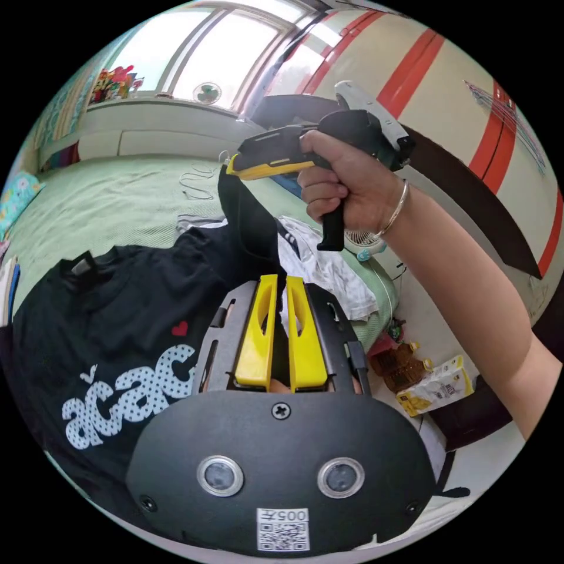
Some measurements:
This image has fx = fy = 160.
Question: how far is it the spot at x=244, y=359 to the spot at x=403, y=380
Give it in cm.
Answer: 156.0 cm

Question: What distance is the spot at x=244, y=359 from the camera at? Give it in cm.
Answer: 6.9 cm

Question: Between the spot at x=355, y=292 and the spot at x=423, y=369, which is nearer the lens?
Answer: The spot at x=355, y=292

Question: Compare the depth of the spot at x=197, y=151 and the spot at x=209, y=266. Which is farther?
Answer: The spot at x=197, y=151

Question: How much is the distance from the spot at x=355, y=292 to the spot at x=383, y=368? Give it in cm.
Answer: 103.2 cm

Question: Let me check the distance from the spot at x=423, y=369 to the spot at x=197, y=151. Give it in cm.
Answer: 272.3 cm

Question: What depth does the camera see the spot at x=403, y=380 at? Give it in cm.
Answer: 101.2 cm

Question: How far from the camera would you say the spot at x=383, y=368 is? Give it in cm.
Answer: 111.3 cm

